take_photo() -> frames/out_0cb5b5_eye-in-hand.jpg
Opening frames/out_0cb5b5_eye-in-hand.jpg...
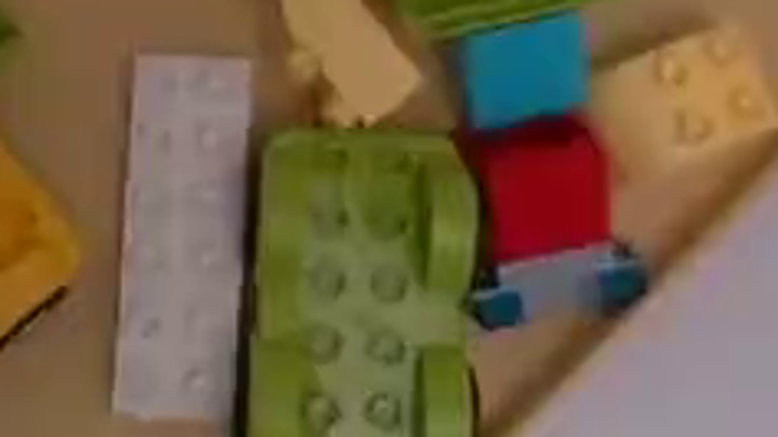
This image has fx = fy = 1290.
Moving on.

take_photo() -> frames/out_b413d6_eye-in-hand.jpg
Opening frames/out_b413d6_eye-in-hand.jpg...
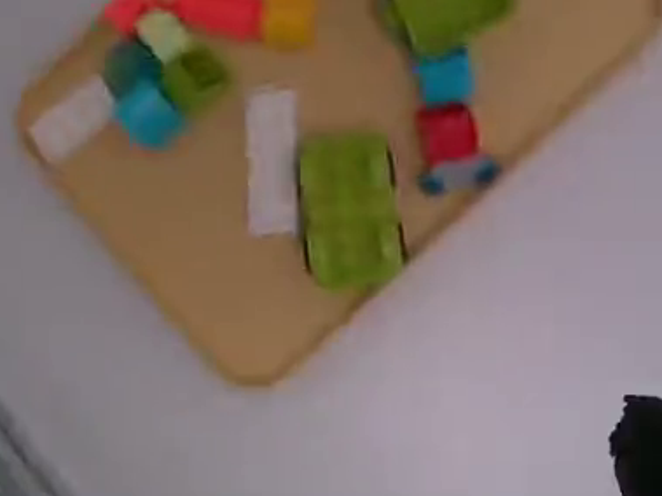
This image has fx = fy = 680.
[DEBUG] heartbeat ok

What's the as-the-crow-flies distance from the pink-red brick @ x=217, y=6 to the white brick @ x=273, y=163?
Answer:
About 11 cm
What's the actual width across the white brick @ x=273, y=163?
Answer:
About 3 cm
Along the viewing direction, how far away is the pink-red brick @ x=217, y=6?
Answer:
About 46 cm
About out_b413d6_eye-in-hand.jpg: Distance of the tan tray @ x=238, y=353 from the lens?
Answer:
About 45 cm
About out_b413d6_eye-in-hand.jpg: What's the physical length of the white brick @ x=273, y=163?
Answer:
About 10 cm
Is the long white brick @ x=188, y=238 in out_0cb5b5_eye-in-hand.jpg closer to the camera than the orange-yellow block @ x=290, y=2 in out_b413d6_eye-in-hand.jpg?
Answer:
Yes
